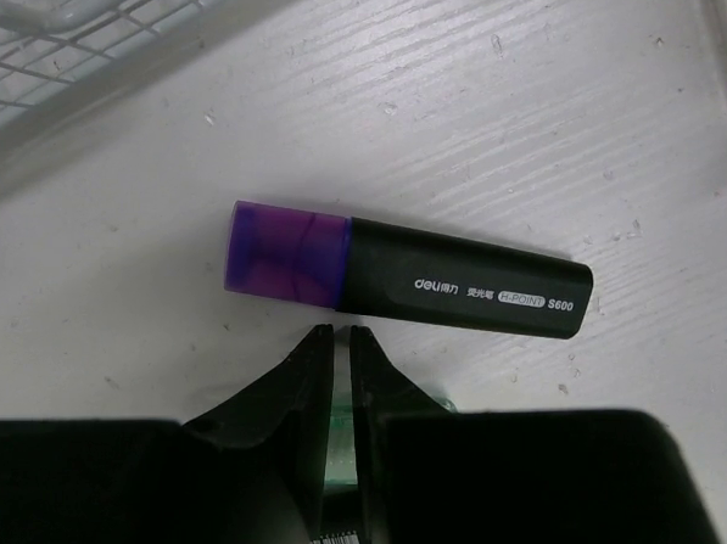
From the lens, the surface at (x=211, y=251) is about 143 mm away.
Of the surface at (x=320, y=224) and the surface at (x=6, y=415), the one sitting further away is the surface at (x=6, y=415).
The camera is separated from the purple marker located at (x=452, y=293) by 134 mm.
Relative to the camera, the surface at (x=129, y=151) sits at a depth of 135 mm.
The surface at (x=476, y=267) lies at a distance from the surface at (x=320, y=224) of about 45 mm.
Measured from the camera, the surface at (x=476, y=267) is 133 mm away.
Measured in 3D, the distance from the purple marker located at (x=452, y=293) to the surface at (x=129, y=151) is 100 mm.
